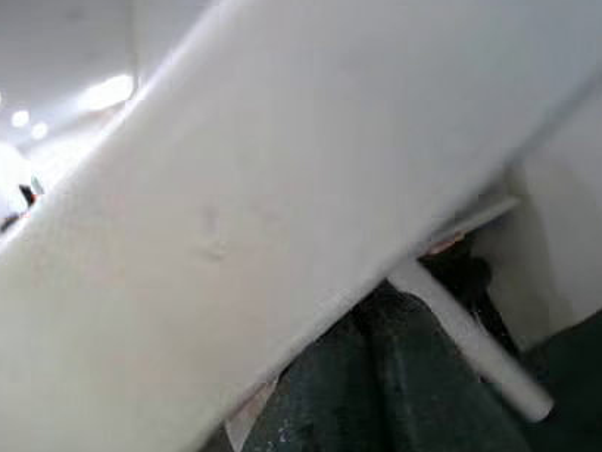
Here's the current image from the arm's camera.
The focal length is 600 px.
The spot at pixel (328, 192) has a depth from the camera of 7.7 centimeters.
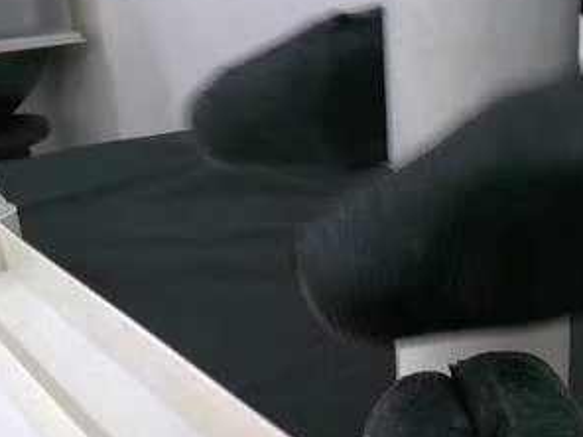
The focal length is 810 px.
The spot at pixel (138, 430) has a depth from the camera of 31.7 centimeters.
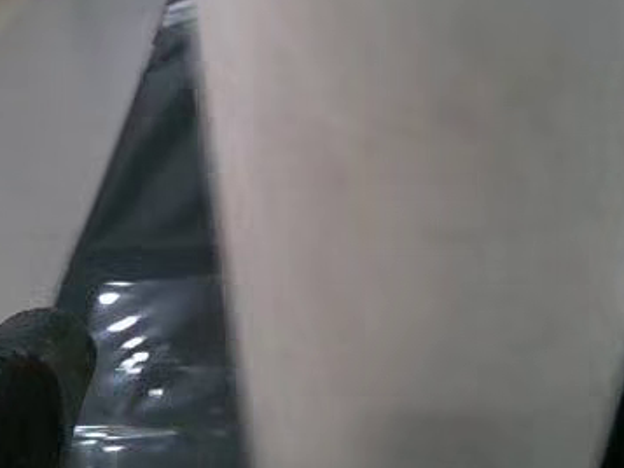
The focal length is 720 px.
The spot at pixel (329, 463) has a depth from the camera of 6.6 centimeters.
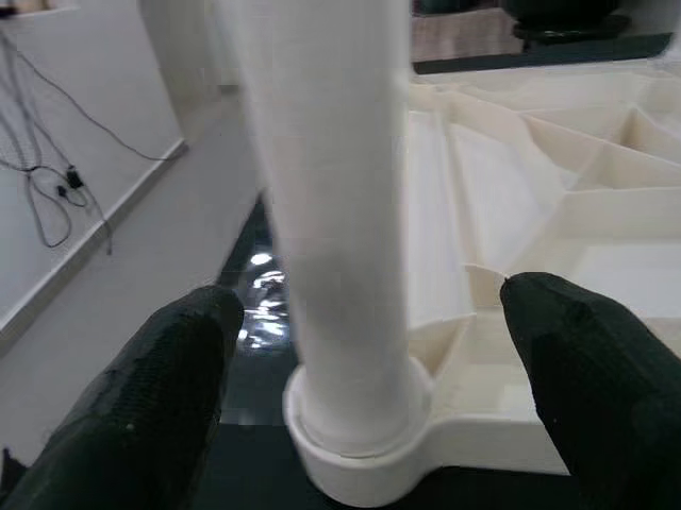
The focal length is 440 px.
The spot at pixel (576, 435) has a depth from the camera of 7.2 centimeters.
